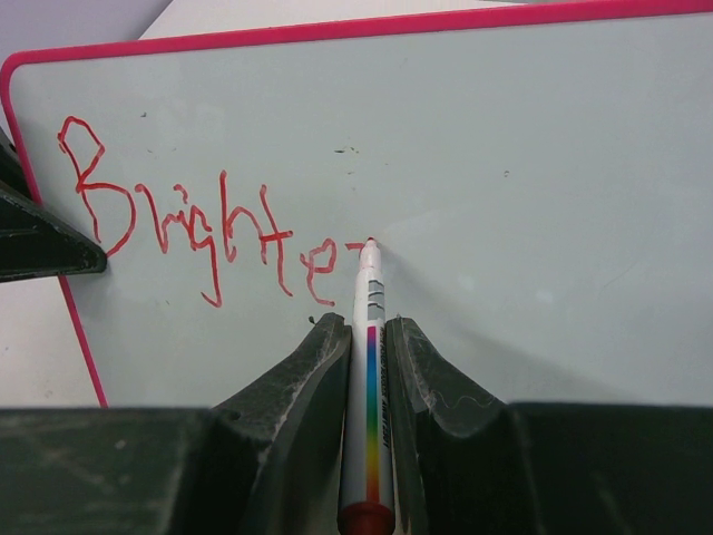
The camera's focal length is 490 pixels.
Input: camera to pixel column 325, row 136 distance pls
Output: around 19.4cm
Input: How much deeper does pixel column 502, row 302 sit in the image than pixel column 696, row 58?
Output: around 5.1cm
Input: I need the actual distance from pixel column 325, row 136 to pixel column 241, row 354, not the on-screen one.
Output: around 12.8cm
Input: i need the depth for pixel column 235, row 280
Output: around 24.1cm
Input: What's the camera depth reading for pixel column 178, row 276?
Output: around 25.6cm
